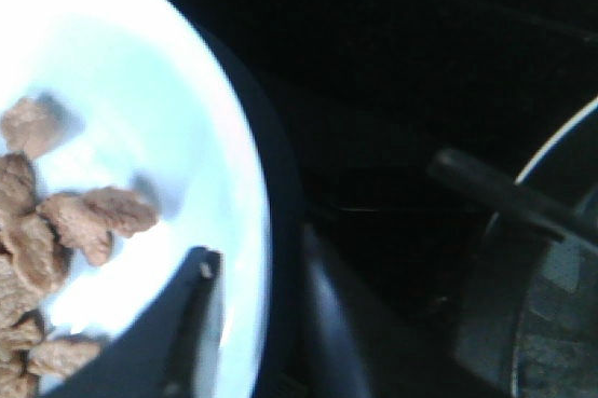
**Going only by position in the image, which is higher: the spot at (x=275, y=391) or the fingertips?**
The fingertips.

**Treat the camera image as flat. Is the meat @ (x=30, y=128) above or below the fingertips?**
Above.

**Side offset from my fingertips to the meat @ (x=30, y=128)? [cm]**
7.2 centimetres left.

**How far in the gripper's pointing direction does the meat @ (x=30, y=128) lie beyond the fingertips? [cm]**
5.9 centimetres.

